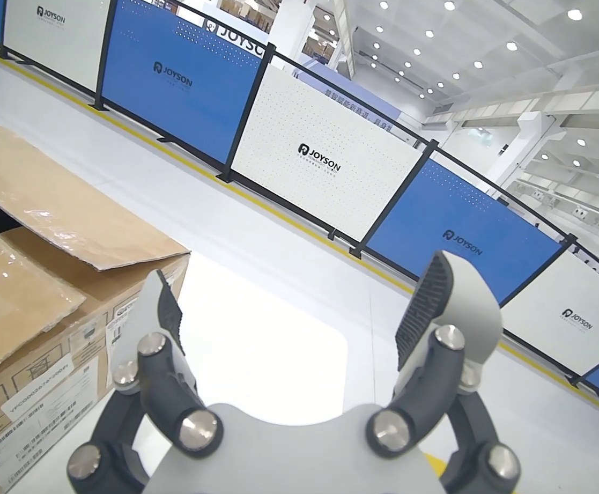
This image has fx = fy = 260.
Can you tell if the point at column 240, row 162 is closer to the camera than the point at column 40, row 432? Format: JSON
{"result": false}

Please estimate how far the point at column 257, row 86 lies from the point at column 182, row 137. Answer in meters. Format: JSON
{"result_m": 0.84}

How far is the point at column 184, row 122 from where the picture was taken in meters? Format: JSON
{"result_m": 2.31}

